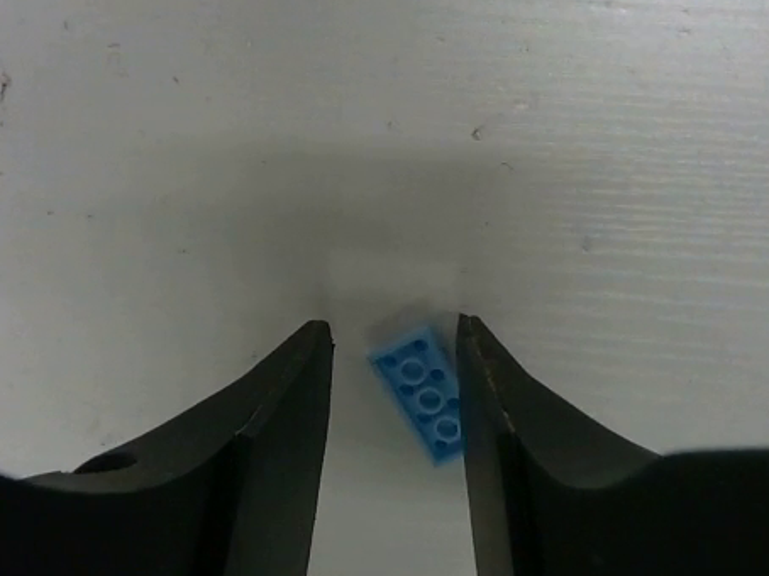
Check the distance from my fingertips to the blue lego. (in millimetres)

approx 11 mm

